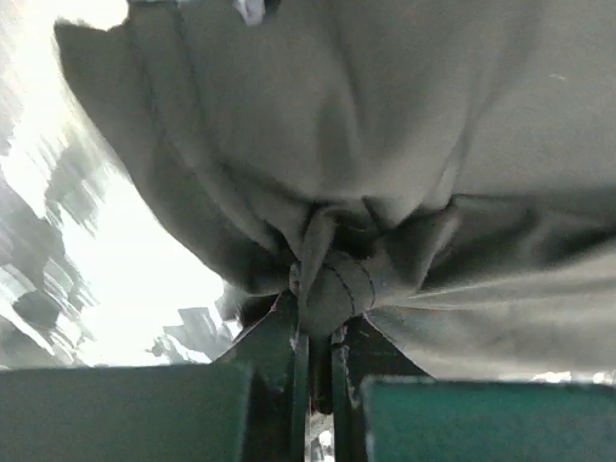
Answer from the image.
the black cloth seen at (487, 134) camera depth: 116 millimeters.
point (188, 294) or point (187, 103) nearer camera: Point (187, 103).
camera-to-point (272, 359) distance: 83 millimeters.
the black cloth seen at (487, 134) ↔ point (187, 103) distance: 72 millimeters.
